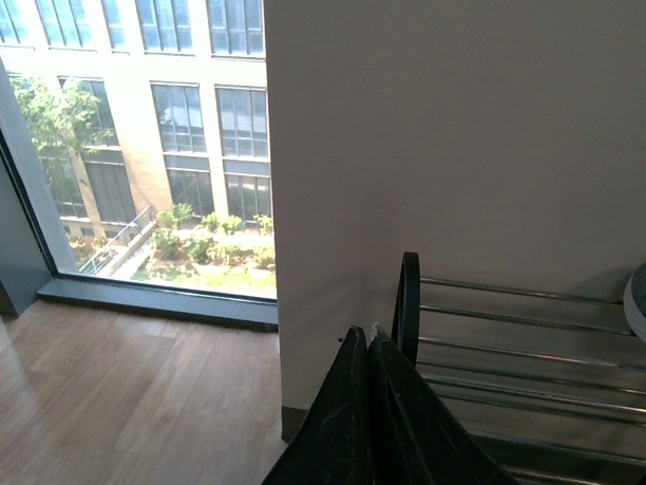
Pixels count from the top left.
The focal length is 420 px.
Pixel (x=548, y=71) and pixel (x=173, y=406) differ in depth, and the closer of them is pixel (x=548, y=71).
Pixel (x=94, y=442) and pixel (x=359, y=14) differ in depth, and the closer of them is pixel (x=359, y=14).
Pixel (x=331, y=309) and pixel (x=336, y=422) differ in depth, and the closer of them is pixel (x=336, y=422).
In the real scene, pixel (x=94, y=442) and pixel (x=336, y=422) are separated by 104.9 cm, point to point.
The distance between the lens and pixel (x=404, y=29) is 42.2 cm.
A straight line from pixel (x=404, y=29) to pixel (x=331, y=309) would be 39.4 cm long.
